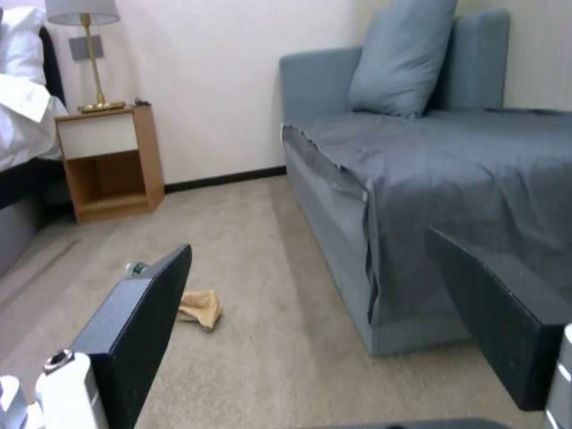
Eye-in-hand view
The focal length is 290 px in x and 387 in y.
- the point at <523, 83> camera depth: 1.04 meters
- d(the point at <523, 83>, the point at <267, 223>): 1.05 meters
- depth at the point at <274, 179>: 1.94 meters
